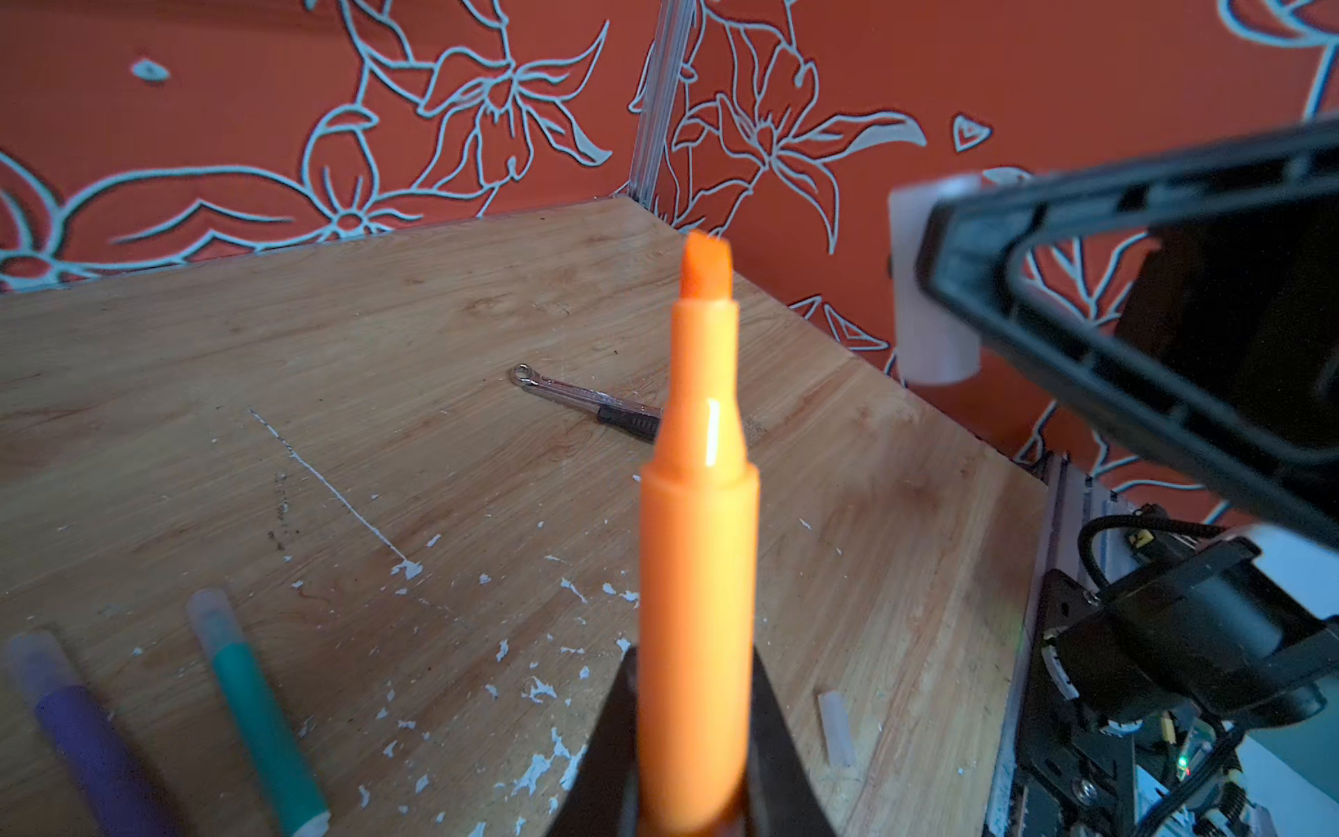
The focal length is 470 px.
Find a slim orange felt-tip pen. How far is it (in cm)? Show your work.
Pixel: (699, 475)
Opposite edges: (640, 533), (756, 535)
Apparent size = √((756 - 640)² + (535 - 533)²) = 116 px
Physical size ≈ 1.4 cm
Distance from the camera = focal length × physical size / apparent size = 470 × 1.4 / 116 = 5.7 cm
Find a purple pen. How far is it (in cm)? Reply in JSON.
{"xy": [132, 792], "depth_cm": 19.7}
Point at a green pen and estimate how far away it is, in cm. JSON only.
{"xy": [300, 806], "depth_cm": 20.5}
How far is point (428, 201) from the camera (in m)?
0.580
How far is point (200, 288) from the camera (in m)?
0.403
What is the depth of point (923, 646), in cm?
35.5
